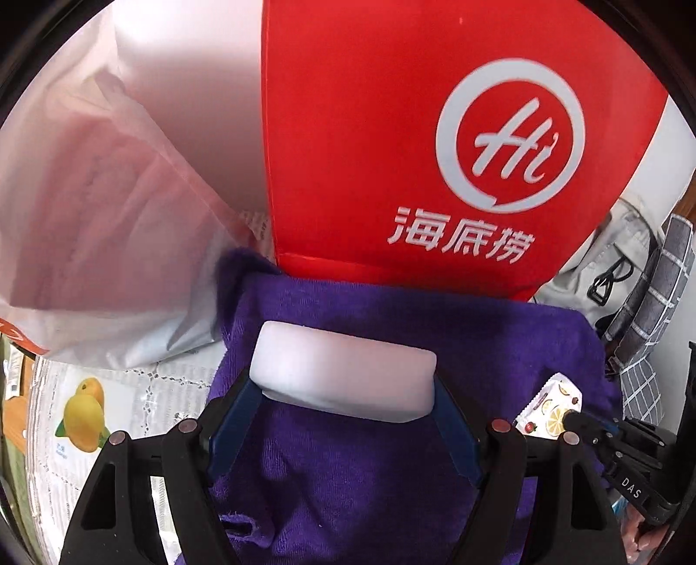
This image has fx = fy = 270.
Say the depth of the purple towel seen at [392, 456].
The distance between the lens and the purple towel seen at [392, 456] is 6.0 in.

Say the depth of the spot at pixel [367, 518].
The distance between the lens and the spot at pixel [367, 518] is 5.1 in.

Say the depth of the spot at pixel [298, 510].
The distance between the lens and the spot at pixel [298, 510] is 4.9 in.

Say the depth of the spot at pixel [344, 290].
The distance between the lens and the spot at pixel [344, 290] is 6.9 in.

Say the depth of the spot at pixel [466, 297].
The distance between the lens and the spot at pixel [466, 297] is 7.3 in.

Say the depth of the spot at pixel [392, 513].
The distance between the lens and the spot at pixel [392, 513] is 5.2 in.

